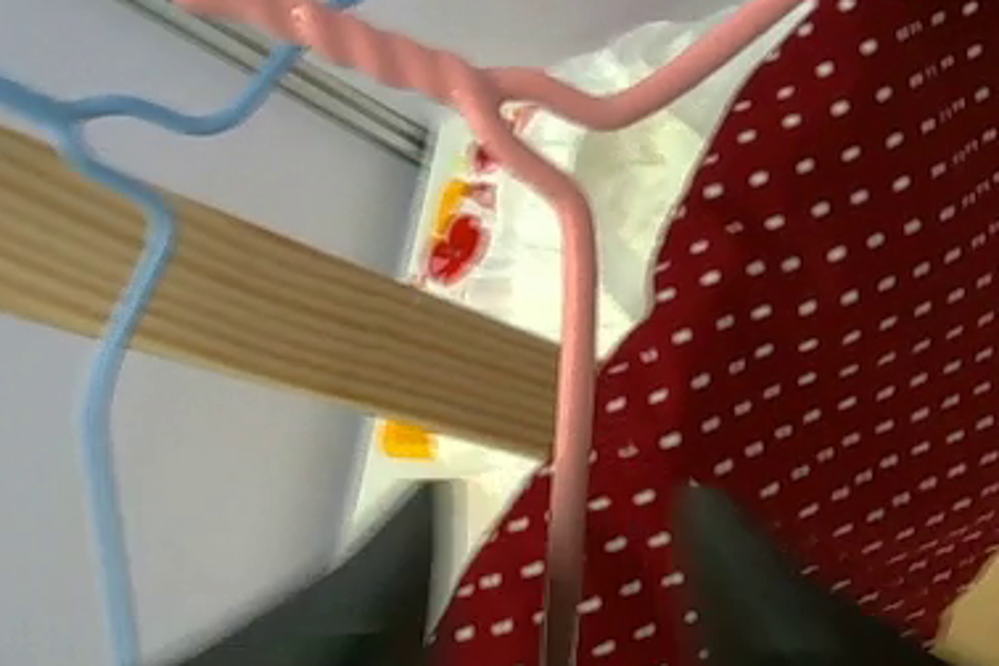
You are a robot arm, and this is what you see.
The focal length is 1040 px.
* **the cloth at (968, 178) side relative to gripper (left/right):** right
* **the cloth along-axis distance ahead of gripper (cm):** 6
